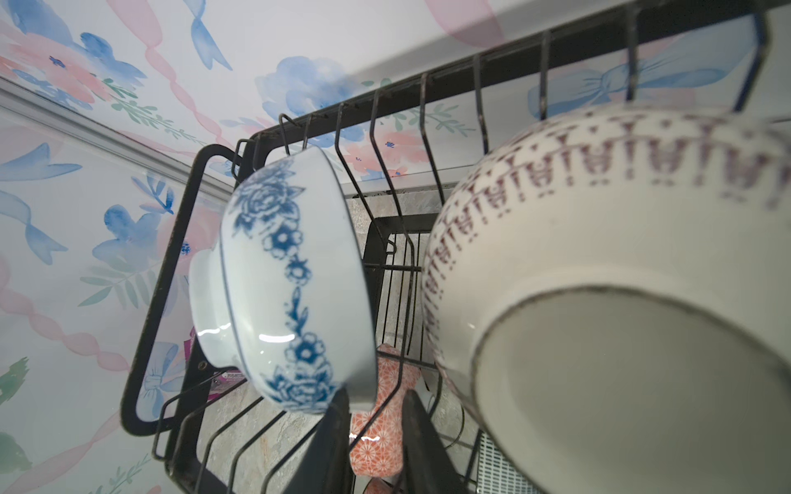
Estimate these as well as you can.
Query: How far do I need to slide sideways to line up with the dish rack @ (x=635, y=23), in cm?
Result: The off-center distance of the dish rack @ (x=635, y=23) from the gripper centerline is 8.5cm to the right.
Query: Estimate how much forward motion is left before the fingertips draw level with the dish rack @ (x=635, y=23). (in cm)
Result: The approach depth from the fingertips to the dish rack @ (x=635, y=23) is about 5.2cm.
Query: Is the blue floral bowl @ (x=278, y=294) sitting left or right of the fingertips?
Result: Horizontally, the blue floral bowl @ (x=278, y=294) is offset from the gripper to the left.
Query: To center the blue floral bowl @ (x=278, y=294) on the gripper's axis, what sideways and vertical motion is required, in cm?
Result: In the end effector's frame, pointing the fingers straight at the blue floral bowl @ (x=278, y=294) calls for a shift of 3.2cm to the left and 3.7cm up.
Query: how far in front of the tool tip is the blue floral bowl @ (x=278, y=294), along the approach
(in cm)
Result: The forward offset of the blue floral bowl @ (x=278, y=294) from the gripper's fingertips along the gripper's pointing direction is 0.9cm.
